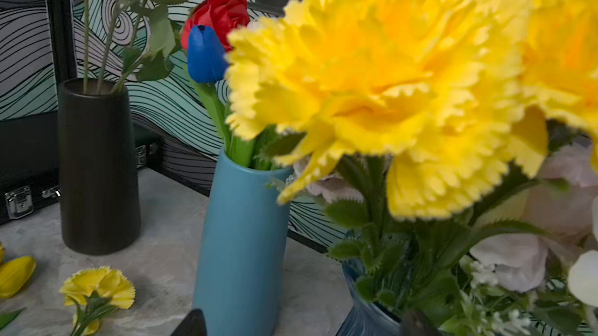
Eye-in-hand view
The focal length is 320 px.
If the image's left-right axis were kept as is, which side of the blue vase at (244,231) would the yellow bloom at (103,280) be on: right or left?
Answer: Left
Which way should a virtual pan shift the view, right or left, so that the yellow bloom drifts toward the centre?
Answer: Left
